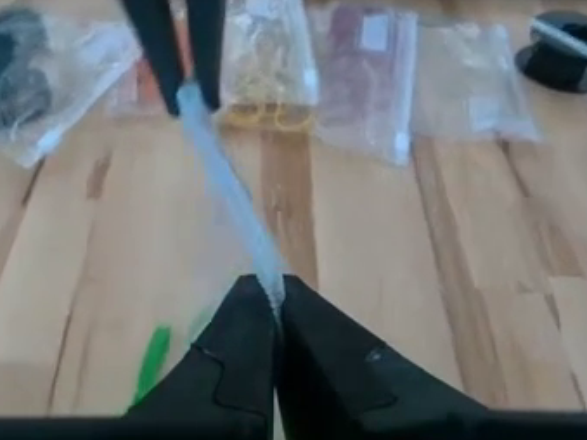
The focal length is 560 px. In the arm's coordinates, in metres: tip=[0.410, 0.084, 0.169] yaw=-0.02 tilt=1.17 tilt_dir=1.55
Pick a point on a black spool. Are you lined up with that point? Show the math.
Black spool: at (563, 35)
Spot straight below the gripper: below the picture
Gap right in the picture ≈ 0.257 m
Gap up in the picture ≈ 0.342 m
Picture right, in the arm's axes = (cos(yaw), sin(yaw)) = (cos(-0.02), sin(-0.02)) = (1.000, -0.020)
Picture up, in the arm's axes = (-sin(yaw), cos(yaw)) = (0.020, 1.000)
Move = gap right * picture right + gap up * picture up = 0.257 * (1.000, -0.020) + 0.342 * (0.020, 1.000) = (0.264, 0.337) m
Target = tip + move = (0.410, 0.084) + (0.264, 0.337) = (0.674, 0.421) m
Distance to move = sqrt(0.264^2 + 0.337^2) = 0.428 m
Lined up (within 0.02 m)? 0.428 >= 0.02, so no
